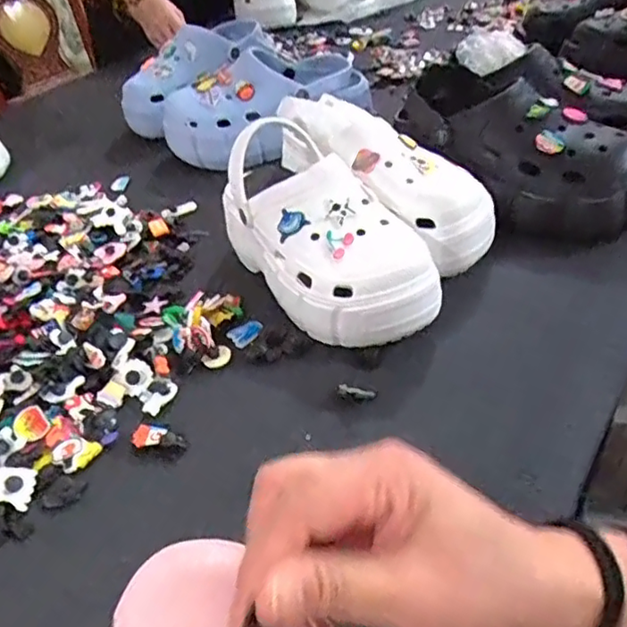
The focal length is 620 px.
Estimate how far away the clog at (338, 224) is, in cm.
52.8
